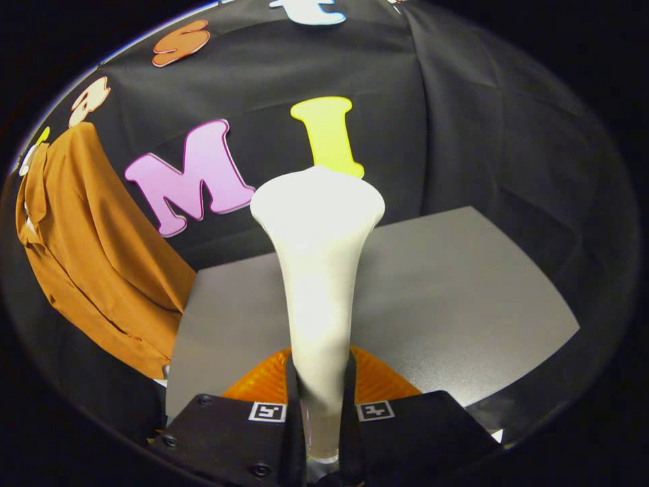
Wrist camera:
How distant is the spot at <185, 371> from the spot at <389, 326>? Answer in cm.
distance from the spot at <389, 326> to the spot at <185, 371> is roughly 26.3 cm

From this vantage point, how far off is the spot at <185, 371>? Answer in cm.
The spot at <185, 371> has a depth from the camera of 19.5 cm.

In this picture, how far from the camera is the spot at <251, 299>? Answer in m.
The camera sees the spot at <251, 299> at a depth of 0.278 m.

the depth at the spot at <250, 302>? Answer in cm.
The estimated depth of the spot at <250, 302> from the camera is 27.6 cm.

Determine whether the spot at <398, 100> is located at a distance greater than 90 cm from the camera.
No.

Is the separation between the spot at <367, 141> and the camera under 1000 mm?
Yes.

